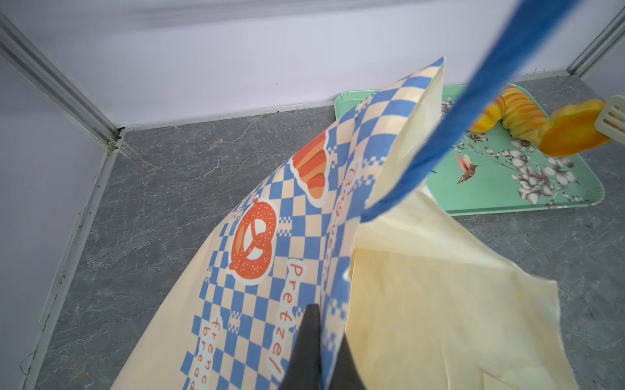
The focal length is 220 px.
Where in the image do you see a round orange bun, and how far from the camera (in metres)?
[571, 133], 0.358 metres

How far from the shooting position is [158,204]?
0.404 metres

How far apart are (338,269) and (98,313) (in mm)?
435

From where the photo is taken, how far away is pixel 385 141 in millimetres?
86

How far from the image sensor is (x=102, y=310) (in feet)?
1.055

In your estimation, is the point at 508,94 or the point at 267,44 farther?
the point at 508,94

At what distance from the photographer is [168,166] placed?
444 mm

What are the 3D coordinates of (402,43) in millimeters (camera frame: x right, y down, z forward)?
(181, -296, 464)

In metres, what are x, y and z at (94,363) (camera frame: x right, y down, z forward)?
(-0.296, 0.213, 0.292)

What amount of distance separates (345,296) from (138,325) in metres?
0.389

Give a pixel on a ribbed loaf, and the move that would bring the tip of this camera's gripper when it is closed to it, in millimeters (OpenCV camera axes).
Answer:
(522,116), offset (410, -192, 340)

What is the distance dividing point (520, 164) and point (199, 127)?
0.666 metres

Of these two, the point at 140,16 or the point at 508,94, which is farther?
the point at 508,94

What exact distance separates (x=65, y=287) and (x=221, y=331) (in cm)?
38.4

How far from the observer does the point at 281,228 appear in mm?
138

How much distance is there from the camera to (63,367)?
29.0 centimetres

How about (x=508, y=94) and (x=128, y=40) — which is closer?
(x=128, y=40)

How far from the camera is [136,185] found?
1.389 ft

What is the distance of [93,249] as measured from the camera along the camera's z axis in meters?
0.366
